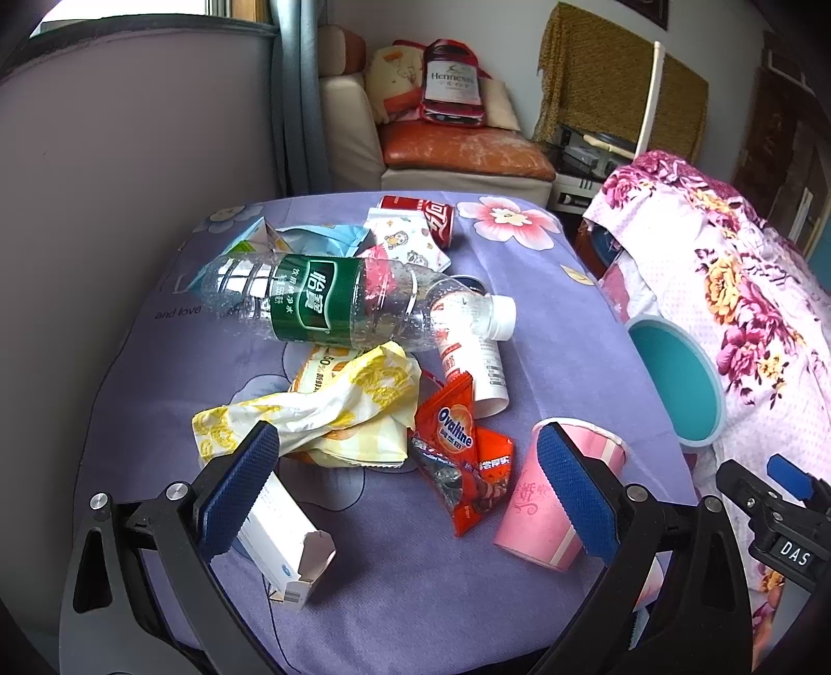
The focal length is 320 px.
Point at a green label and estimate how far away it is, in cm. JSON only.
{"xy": [312, 291], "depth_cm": 19.3}
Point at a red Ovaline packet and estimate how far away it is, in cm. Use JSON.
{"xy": [471, 455], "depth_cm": 19.8}
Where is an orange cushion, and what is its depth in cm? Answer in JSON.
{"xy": [408, 144], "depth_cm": 96.8}
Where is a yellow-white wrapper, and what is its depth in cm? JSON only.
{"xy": [376, 383], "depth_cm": 15.2}
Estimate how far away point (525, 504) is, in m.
0.158
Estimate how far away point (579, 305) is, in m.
0.335
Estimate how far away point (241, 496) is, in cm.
7.6
